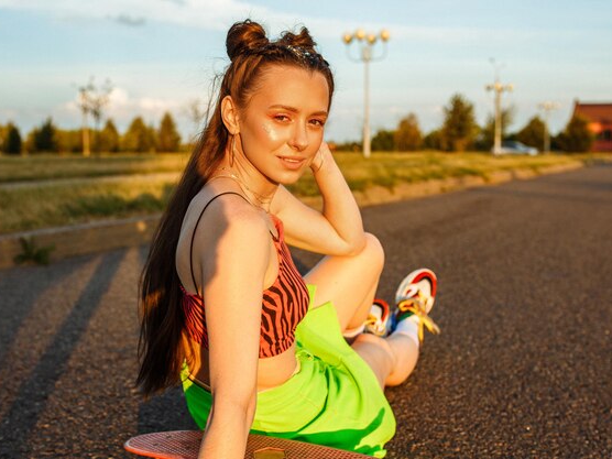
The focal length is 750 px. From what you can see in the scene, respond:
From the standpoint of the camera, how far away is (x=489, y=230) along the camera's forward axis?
8.64 meters

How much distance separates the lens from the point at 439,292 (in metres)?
5.12

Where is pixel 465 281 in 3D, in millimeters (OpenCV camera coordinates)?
(1167, 380, 5539)

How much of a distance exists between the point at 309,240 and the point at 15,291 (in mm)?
3005

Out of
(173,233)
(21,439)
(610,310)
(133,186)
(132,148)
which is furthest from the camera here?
(132,148)

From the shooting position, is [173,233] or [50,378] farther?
[50,378]

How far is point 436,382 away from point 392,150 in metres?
48.7

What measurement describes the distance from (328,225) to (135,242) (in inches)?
187

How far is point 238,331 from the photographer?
1611mm

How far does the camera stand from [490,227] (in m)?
8.96

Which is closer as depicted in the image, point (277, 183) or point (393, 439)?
point (277, 183)

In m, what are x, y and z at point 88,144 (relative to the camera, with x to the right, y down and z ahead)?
(-14.84, -5.79, 51.11)

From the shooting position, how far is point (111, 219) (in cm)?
745

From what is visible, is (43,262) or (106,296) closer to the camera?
(106,296)

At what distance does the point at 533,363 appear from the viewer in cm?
349

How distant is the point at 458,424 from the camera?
2.75 meters

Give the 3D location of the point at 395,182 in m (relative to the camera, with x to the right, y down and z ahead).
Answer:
(1.57, -0.83, 13.21)

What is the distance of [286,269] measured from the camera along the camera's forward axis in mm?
1991

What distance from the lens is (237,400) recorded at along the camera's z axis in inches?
62.4

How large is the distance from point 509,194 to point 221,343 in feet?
44.8

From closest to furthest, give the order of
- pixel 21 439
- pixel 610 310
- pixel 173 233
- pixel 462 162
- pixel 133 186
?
pixel 173 233 < pixel 21 439 < pixel 610 310 < pixel 133 186 < pixel 462 162

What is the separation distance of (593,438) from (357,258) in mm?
1044

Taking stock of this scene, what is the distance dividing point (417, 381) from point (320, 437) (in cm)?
120
